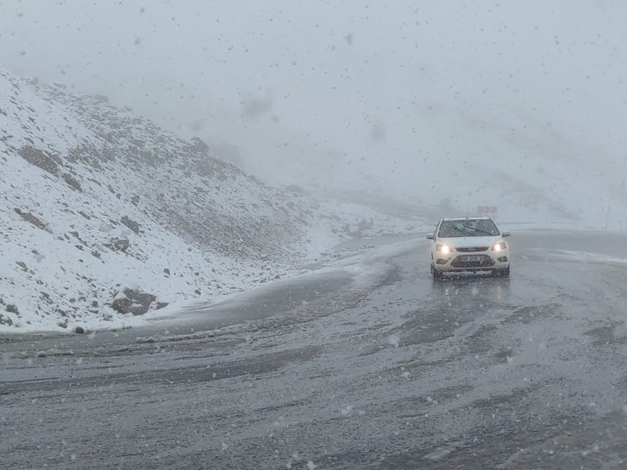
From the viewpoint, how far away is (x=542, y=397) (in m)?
5.67

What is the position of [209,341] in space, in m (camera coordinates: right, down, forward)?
(-1.48, 1.52, 9.65)

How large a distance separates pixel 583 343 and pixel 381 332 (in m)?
2.85

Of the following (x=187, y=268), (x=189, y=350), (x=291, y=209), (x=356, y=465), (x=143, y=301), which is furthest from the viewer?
(x=291, y=209)

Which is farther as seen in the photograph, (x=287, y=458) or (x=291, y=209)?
(x=291, y=209)

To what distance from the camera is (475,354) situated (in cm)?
769

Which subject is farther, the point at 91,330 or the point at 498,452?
the point at 91,330

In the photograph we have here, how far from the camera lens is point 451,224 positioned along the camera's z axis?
705 inches

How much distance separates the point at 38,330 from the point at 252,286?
803cm

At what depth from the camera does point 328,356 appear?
8.05 m

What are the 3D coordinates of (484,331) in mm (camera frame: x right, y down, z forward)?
(2440, 1376, 9248)

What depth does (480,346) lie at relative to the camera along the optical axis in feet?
26.8

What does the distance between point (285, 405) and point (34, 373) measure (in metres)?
3.27

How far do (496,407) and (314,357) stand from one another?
3.05m

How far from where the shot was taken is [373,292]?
48.8ft

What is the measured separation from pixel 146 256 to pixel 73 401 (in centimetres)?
1288

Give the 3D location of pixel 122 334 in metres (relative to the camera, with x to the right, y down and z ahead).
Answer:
(-2.98, 1.56, 10.67)

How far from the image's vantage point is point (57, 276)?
554 inches

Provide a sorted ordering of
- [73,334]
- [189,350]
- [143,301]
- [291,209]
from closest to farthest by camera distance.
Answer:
[189,350]
[73,334]
[143,301]
[291,209]

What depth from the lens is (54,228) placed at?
16.9m

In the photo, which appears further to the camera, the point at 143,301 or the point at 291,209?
the point at 291,209

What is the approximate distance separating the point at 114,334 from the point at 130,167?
2052 cm

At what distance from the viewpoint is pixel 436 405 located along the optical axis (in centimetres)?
558
